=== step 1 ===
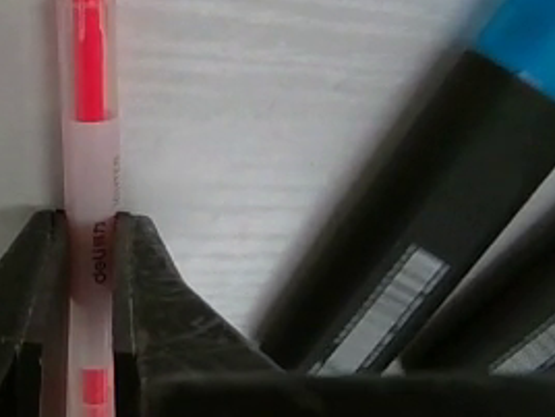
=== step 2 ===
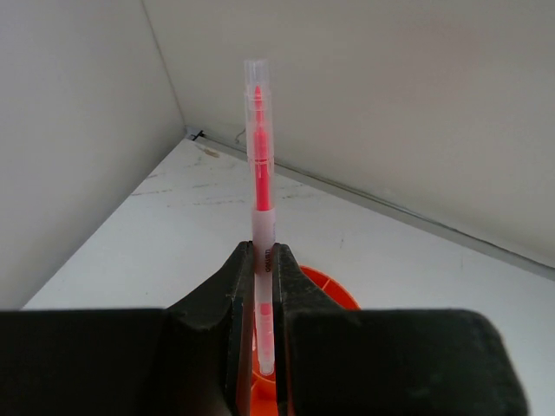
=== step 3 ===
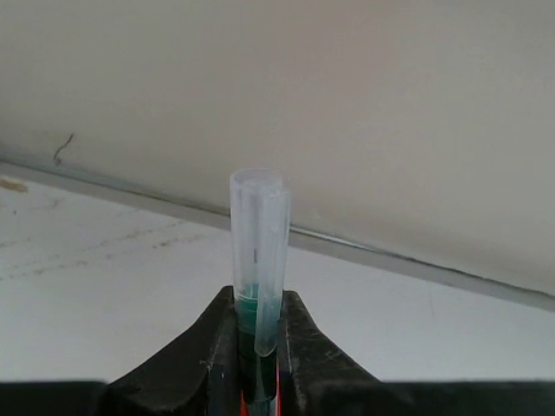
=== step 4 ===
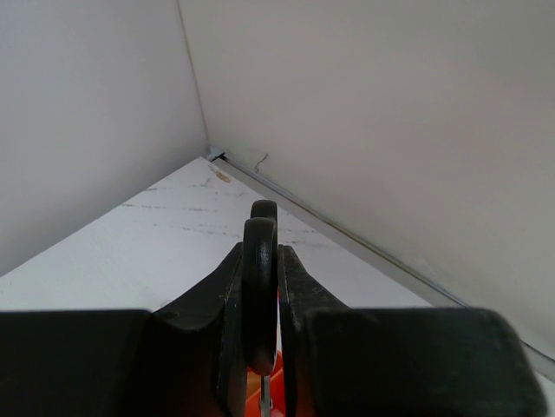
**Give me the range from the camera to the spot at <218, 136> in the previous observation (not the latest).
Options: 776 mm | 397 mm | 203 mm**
397 mm

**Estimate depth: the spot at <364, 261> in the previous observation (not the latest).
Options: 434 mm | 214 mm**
434 mm

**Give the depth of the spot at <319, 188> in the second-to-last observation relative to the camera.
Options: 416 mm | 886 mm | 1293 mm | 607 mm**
416 mm

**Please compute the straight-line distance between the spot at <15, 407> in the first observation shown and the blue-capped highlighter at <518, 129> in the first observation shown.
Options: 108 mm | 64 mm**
108 mm

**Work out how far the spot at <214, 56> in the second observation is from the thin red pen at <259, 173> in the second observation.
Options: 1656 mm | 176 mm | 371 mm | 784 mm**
371 mm

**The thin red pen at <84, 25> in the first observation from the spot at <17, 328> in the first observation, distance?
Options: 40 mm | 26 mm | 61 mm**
61 mm

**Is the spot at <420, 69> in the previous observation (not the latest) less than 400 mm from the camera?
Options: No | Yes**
Yes

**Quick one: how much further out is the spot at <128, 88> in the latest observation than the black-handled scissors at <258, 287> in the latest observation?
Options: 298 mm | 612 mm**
298 mm

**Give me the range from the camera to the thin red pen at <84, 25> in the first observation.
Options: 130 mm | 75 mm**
130 mm

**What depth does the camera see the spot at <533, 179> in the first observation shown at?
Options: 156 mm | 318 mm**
156 mm

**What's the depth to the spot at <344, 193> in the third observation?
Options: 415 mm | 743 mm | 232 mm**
415 mm

